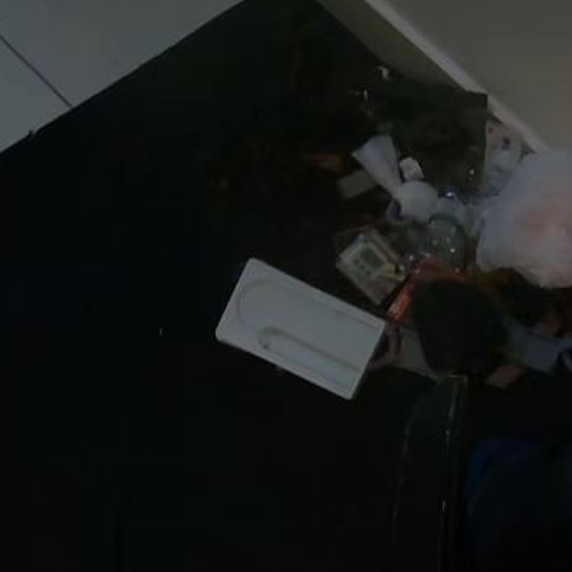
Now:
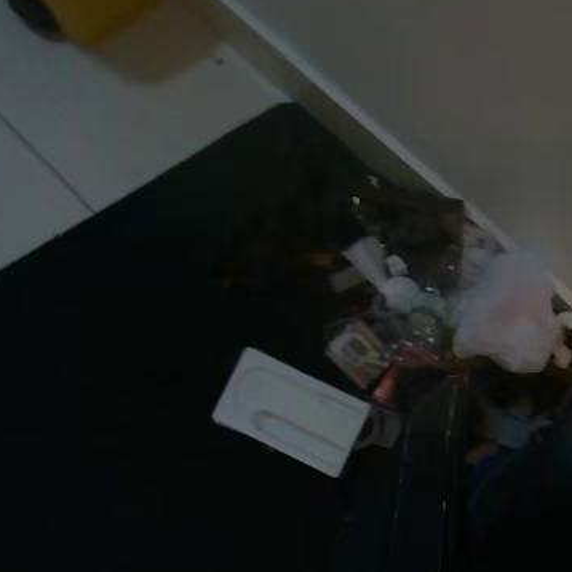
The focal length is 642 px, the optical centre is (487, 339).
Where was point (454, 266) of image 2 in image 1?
[475, 170]
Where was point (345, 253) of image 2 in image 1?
[355, 154]
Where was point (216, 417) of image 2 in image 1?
[218, 335]
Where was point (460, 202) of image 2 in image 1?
[484, 96]
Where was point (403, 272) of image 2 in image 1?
[418, 176]
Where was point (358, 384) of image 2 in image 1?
[372, 299]
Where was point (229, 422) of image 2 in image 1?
[232, 340]
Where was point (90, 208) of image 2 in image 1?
[67, 102]
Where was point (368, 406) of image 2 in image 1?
[383, 323]
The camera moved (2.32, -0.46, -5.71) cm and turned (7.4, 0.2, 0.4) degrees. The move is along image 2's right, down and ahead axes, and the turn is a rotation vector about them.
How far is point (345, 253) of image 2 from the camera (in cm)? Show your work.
Same point in image 1: (355, 154)
Lens distortion: small
With the camera's turn undone = (355, 154) rotated by (-7.4, -0.2, -0.4) degrees = (355, 242)
Parallax in y = 242 - 253 = -11 px
Pixels from centre = 242 - 339 = -97 px
Depth = (focal length * move down - pixels from centre * move ahead) / parallax = (642 * (-0.46) - (-97) * (-5.71)) / (-11) = (-295.32 - 553.87) / (-11) = -849.19 / (-11) = 77.2 cm
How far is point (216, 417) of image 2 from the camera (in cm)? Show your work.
Same point in image 1: (218, 335)
Lens distortion: small
With the camera's turn undone = (218, 335) rotated by (-7.4, -0.2, -0.4) degrees = (214, 420)
Parallax in y = 420 - 417 = 3 px, too small to triangulate
Depth by eye ≈ 71.4 cm
